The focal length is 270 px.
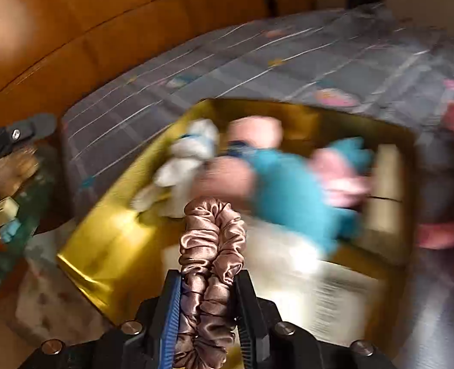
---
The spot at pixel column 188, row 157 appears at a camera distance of 27.8 cm.
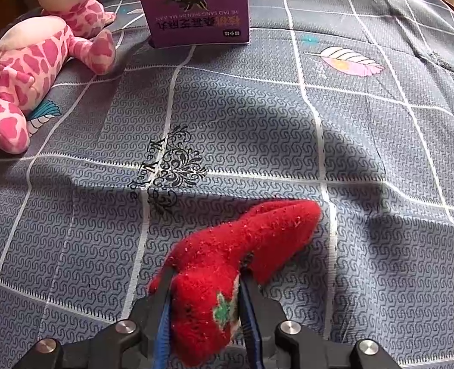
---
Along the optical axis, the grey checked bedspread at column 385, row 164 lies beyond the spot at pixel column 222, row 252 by 5.3 cm.
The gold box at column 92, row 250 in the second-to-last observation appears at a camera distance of 23.9 cm.
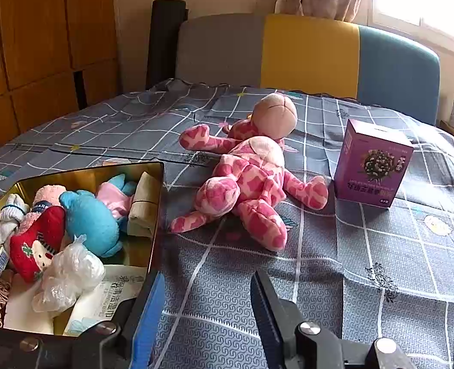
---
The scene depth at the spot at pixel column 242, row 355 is 18.7 cm.
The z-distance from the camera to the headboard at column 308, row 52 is 88.9 cm.
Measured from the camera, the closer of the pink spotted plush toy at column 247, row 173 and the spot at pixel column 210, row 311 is the spot at pixel column 210, row 311.
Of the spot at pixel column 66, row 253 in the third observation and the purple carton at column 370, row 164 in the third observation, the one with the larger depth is the purple carton at column 370, row 164 in the third observation.
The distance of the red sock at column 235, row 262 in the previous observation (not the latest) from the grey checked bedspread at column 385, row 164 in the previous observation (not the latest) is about 12.6 cm.
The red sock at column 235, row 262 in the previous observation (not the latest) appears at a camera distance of 10.4 cm.
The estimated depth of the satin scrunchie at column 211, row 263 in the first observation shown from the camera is 11.6 cm.
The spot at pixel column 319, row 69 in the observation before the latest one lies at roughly 21.7 cm from the camera.
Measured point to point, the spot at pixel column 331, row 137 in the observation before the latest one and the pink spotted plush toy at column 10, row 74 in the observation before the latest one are 27.0 cm apart.
